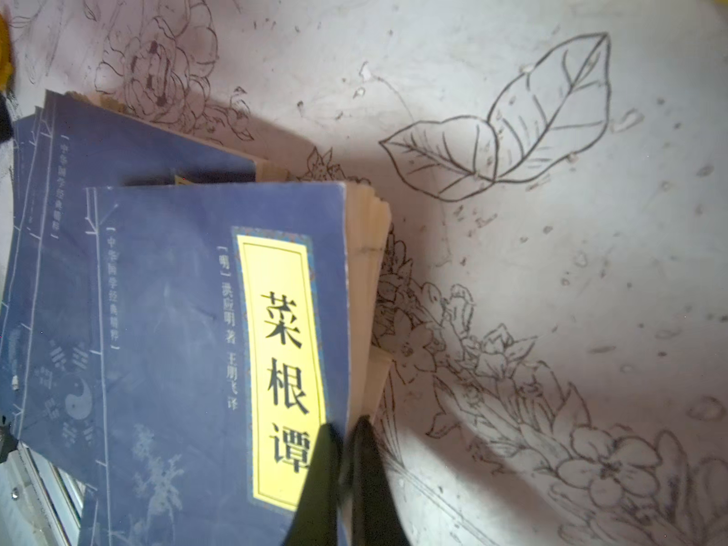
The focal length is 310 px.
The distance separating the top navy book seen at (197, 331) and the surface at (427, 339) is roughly 3.3 in.
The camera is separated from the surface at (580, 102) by 3.5 in.
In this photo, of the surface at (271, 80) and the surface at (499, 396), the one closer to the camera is the surface at (499, 396).
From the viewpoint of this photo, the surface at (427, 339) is 4.3 in away.
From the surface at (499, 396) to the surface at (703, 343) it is 1.9 in.
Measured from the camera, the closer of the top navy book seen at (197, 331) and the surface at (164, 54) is the top navy book seen at (197, 331).
